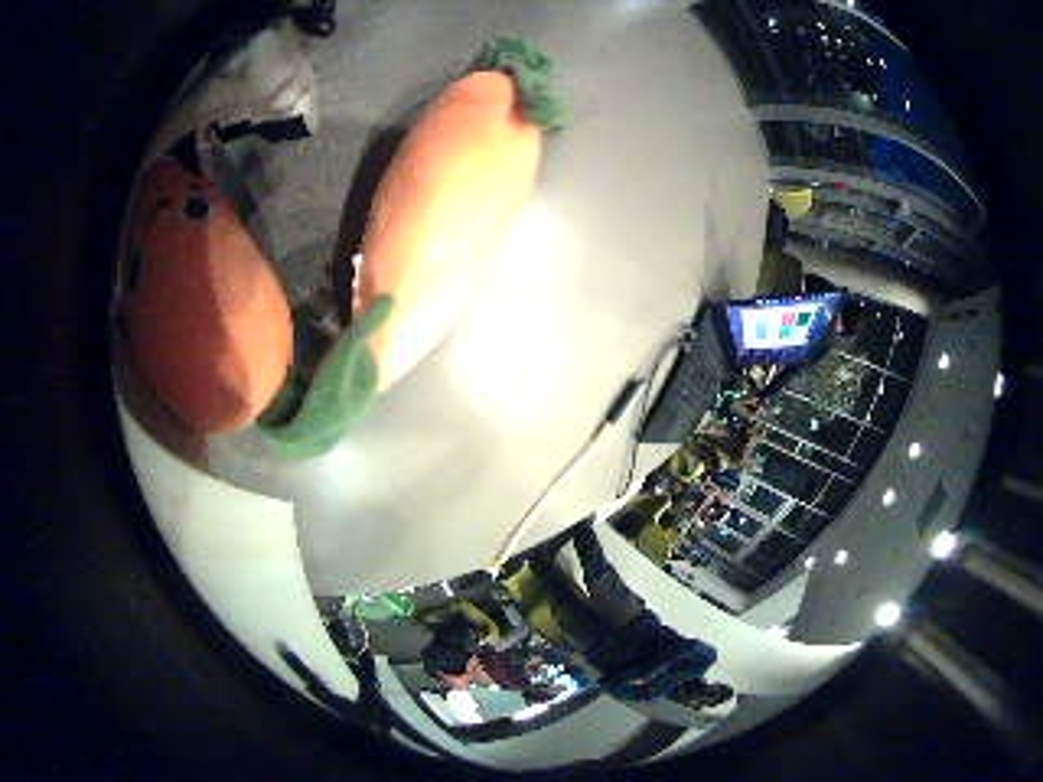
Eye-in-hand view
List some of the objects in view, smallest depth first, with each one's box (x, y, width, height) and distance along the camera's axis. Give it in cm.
orange plush carrot: [352, 39, 205, 349]; 7.8 cm
yellow chair: [668, 446, 39, 36]; 247.3 cm

